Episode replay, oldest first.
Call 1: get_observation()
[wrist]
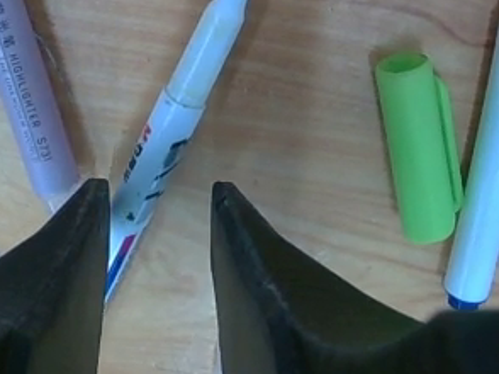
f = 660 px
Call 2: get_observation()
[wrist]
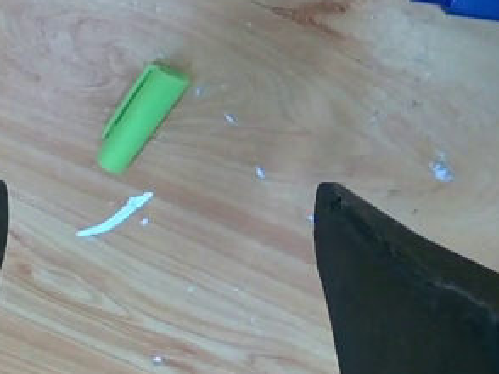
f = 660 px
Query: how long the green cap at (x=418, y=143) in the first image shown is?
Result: 43 mm.
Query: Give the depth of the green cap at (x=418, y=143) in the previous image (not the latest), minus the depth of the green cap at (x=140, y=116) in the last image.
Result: -81 mm.
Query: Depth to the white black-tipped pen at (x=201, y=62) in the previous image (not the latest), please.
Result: 135 mm.
